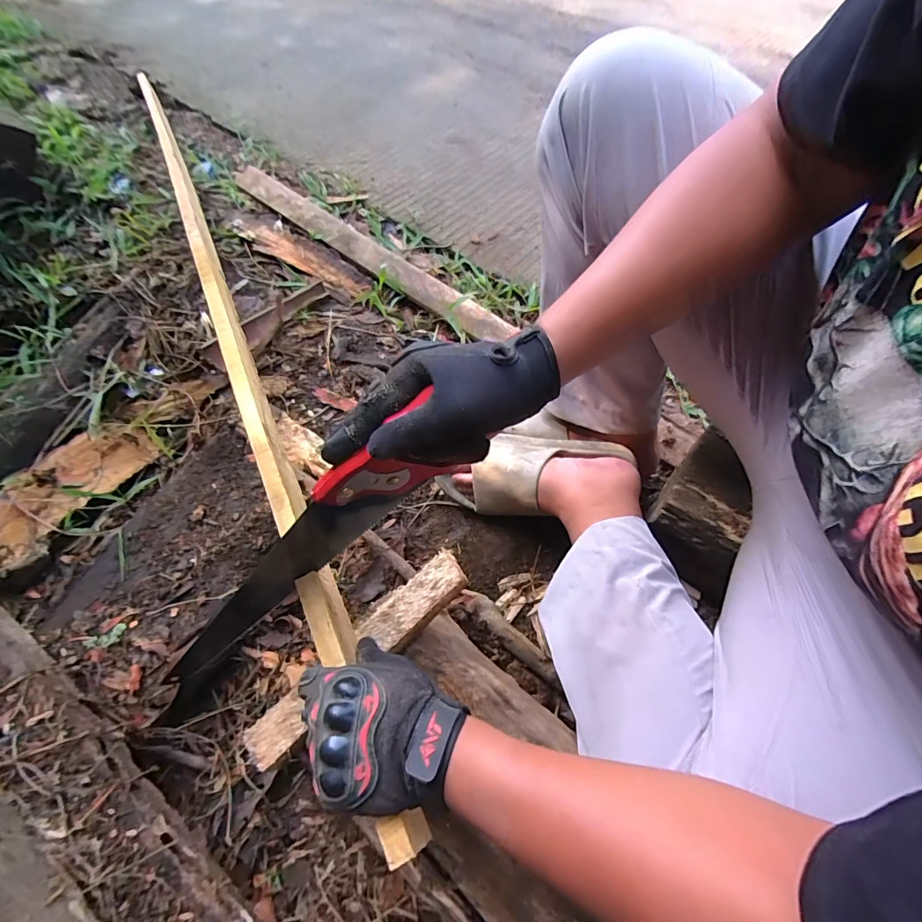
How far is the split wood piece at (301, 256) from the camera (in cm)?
96.5
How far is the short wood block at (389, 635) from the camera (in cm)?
46.3
